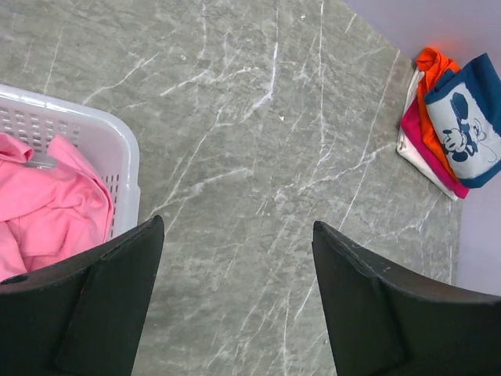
Should you shift left or right to be lined up with the pink cloth near (56,211)? Tell me briefly. Answer: My answer: left.
How far ahead, along the approach direction, is the pink cloth near (56,211) from the gripper fingers? Tell me briefly. Answer: Close to 0.094 meters.
